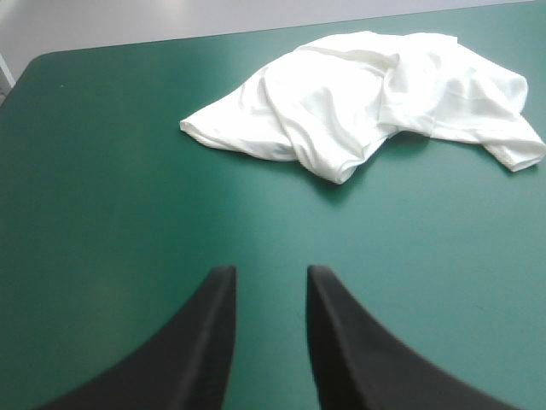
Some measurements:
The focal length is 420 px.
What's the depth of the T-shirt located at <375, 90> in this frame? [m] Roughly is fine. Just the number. 0.48
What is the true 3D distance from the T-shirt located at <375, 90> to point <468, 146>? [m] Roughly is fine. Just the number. 0.12
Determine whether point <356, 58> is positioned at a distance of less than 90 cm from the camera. yes
